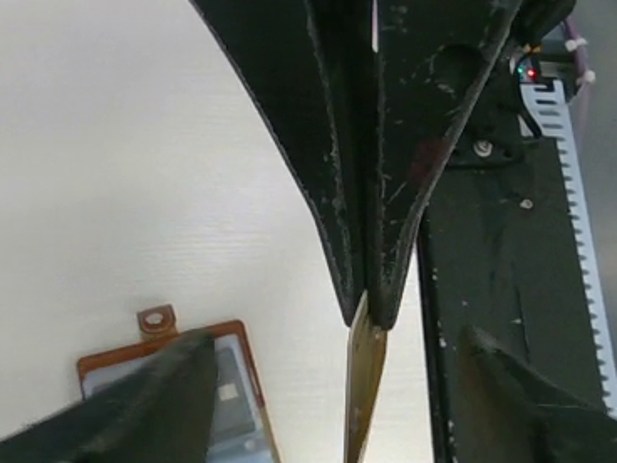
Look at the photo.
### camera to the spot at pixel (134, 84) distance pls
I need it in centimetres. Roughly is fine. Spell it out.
Forty-six centimetres.

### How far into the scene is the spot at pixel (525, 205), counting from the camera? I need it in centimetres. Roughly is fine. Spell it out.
Forty-eight centimetres.

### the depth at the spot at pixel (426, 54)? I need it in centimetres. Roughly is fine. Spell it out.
Nine centimetres.

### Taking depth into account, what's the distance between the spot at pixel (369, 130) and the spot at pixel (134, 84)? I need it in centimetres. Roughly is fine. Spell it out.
Thirty-eight centimetres.

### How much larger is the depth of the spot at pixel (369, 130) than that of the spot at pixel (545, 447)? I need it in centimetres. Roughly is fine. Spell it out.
Three centimetres.

